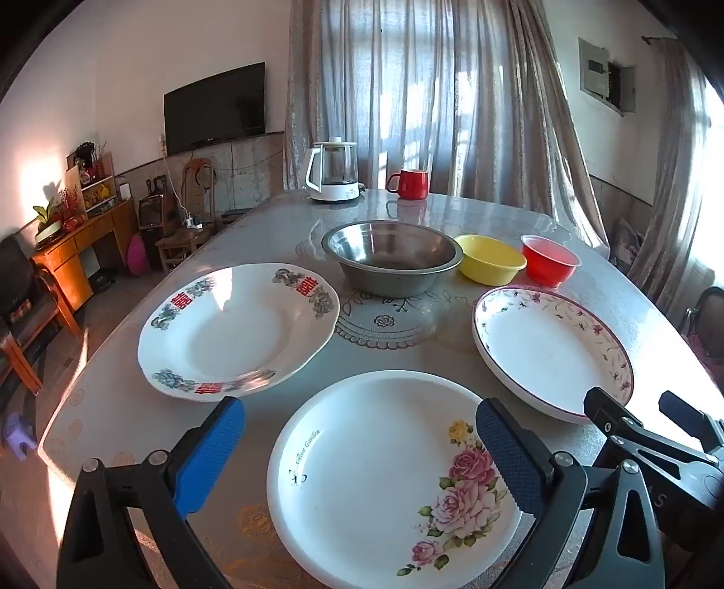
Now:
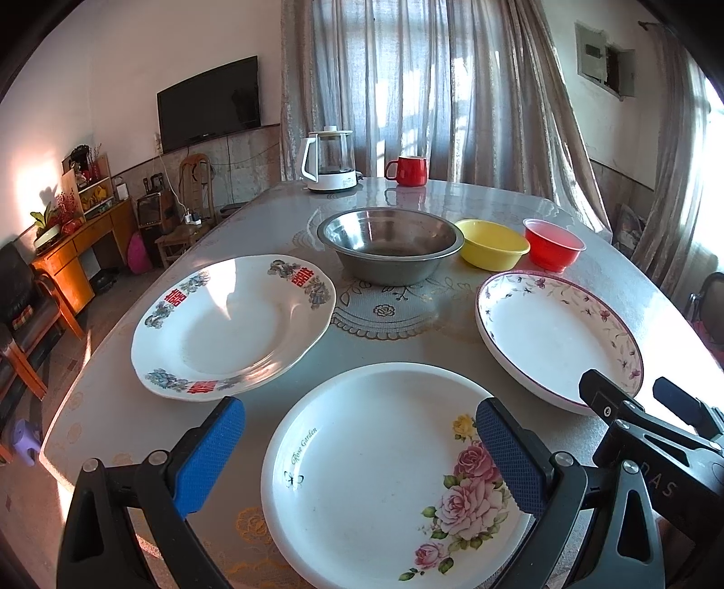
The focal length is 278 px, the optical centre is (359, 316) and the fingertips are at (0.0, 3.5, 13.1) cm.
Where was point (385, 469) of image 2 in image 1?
[384, 470]
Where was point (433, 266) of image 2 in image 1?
[432, 280]
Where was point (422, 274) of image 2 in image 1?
[422, 287]
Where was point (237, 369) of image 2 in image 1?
[242, 373]
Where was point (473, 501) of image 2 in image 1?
[467, 502]
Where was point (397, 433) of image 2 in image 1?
[396, 436]
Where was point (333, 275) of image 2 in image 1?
[336, 285]
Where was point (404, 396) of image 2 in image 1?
[403, 402]
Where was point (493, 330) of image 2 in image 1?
[488, 342]
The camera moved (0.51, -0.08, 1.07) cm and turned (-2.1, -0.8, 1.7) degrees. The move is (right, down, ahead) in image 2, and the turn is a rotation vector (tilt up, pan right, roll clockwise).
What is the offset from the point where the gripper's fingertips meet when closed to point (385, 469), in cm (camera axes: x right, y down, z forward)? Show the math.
Match in image 1: (384, 470)
Lens distortion: too large to triangulate
Depth ~ 14.8 cm
Right of the camera ~ 1.5 cm
Down from the camera ~ 9.1 cm
Offset = (right, down, depth) - fingertips = (1.5, 9.1, 14.8) - (0.0, 3.5, 13.1) = (1.5, 5.6, 1.7) cm
Is that point where the fingertips would close? no
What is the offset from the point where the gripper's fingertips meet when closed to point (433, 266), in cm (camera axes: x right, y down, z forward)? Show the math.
Match in image 1: (432, 280)
Lens distortion: small
Without the rotation = (432, 280) rotated by (2.1, 0.8, -1.7) degrees = (435, 267)
Parallax in x = 435 - 433 = 2 px, too small to triangulate
Depth ~ 28.3 cm
Right of the camera ~ 7.7 cm
Down from the camera ~ -5.3 cm
Offset = (right, down, depth) - fingertips = (7.7, -5.3, 28.3) - (0.0, 3.5, 13.1) = (7.7, -8.8, 15.2) cm
Is that point where the fingertips would close? no
